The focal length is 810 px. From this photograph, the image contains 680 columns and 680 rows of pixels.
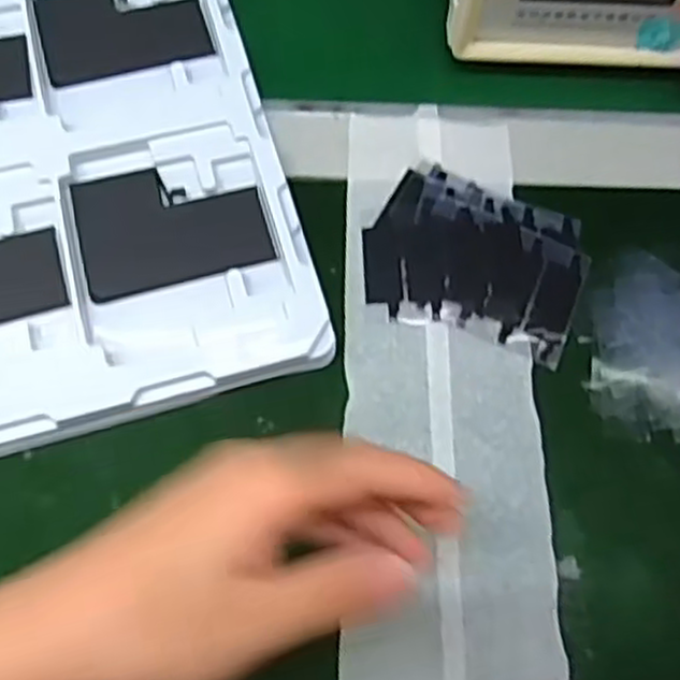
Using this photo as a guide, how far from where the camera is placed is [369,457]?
27.5cm

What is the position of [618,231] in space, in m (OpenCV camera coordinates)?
(0.145, -0.057, 0.420)

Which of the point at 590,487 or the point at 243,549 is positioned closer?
the point at 243,549

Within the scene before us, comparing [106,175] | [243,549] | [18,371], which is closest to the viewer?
[243,549]

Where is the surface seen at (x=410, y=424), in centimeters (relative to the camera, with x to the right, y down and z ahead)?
(3.2, 3.8, 38.0)

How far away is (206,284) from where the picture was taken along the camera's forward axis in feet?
1.273

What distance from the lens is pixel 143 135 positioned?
41.0 cm

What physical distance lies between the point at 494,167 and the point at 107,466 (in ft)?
0.813

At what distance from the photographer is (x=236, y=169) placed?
0.408m

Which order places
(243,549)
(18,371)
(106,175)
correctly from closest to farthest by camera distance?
(243,549), (18,371), (106,175)

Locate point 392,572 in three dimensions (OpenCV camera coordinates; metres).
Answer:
(0.015, 0.068, 0.250)

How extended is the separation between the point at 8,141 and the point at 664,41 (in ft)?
1.169

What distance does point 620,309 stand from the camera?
40.7cm

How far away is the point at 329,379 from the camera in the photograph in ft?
1.263

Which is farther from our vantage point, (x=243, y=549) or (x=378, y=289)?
(x=378, y=289)

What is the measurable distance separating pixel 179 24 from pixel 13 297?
0.186 meters

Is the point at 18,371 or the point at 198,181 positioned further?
the point at 198,181

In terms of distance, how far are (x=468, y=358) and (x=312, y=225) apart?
0.342ft

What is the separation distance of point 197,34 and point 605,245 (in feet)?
0.836

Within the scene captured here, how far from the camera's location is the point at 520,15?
42.0 cm

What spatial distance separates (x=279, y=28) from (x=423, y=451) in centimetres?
44.9

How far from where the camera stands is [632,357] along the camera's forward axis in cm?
39.7

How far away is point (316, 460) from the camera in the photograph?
0.887 feet
